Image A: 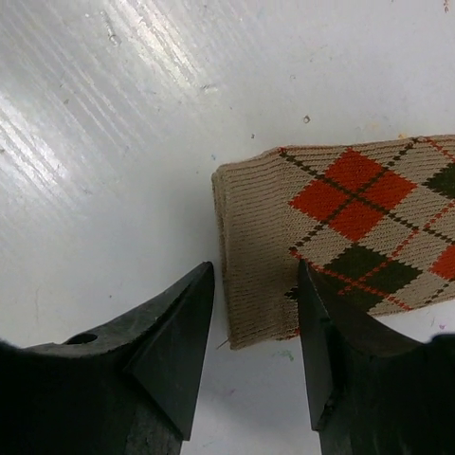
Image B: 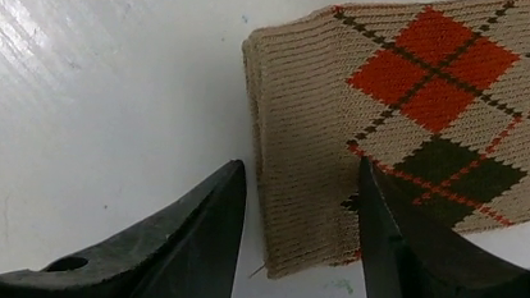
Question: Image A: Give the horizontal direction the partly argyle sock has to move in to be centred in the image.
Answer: left

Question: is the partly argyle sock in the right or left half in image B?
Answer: right

